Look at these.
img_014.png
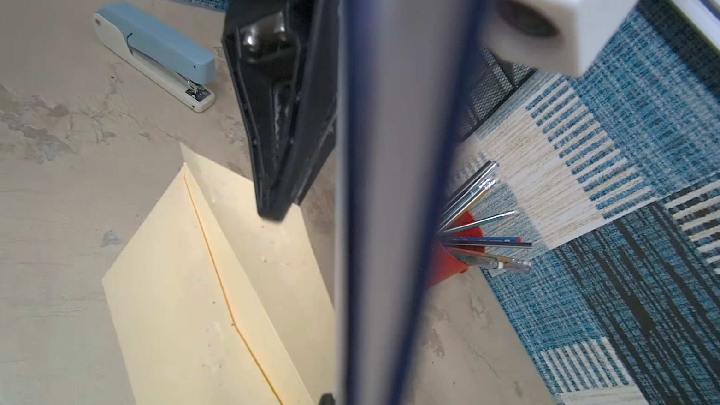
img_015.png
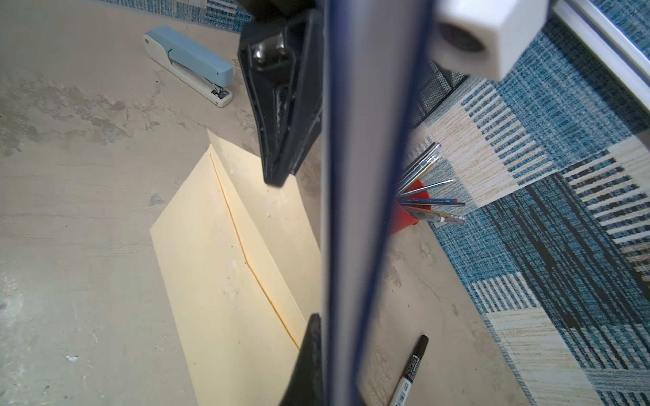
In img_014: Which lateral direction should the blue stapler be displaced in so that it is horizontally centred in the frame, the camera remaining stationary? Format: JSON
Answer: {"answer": "right"}
